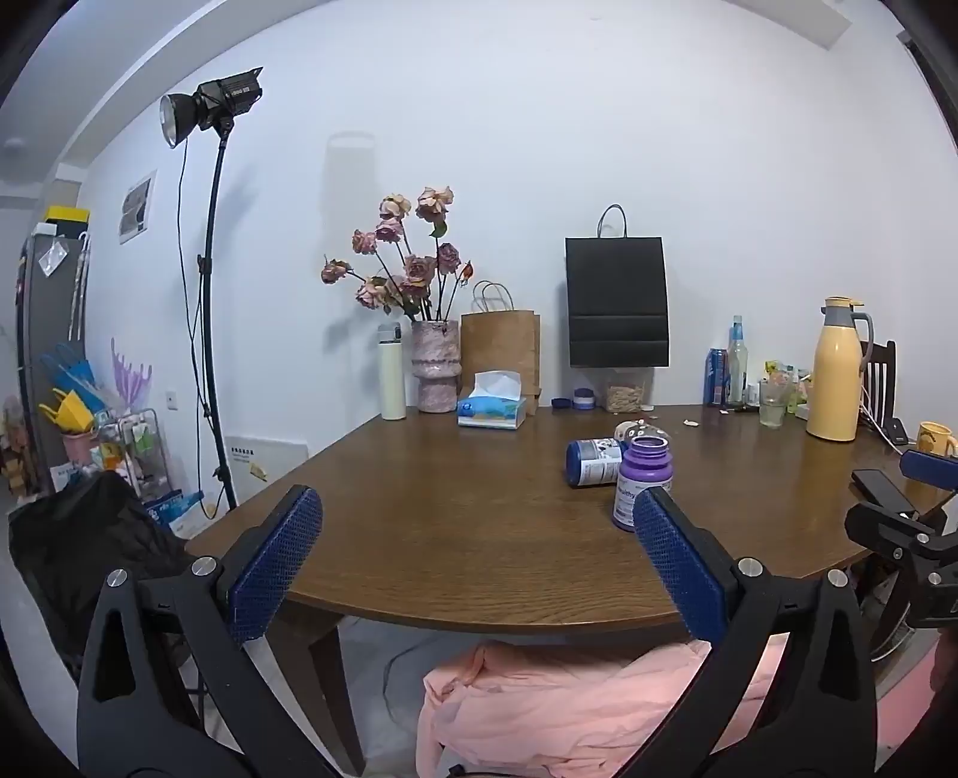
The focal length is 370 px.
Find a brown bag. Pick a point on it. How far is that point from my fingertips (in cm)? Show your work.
Where the fingertips would meet: at (475, 477), depth ≈ 13.1 cm
Brown bag: at (497, 339), depth ≈ 94.5 cm
Forward = object depth - fingertip depth = 94.5 - 13.1 = 81.4 cm
Right of the fingertips ≈ 5.5 cm
Down from the fingertips ≈ -14.3 cm
Straight-line distance = sqrt(forward^2 + right^2 + down^2) = sqrt(81.4^2 + 5.5^2 + (-14.3)^2) = 82.8 cm
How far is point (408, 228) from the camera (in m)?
0.98
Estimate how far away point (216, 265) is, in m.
1.10
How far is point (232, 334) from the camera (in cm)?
113.4
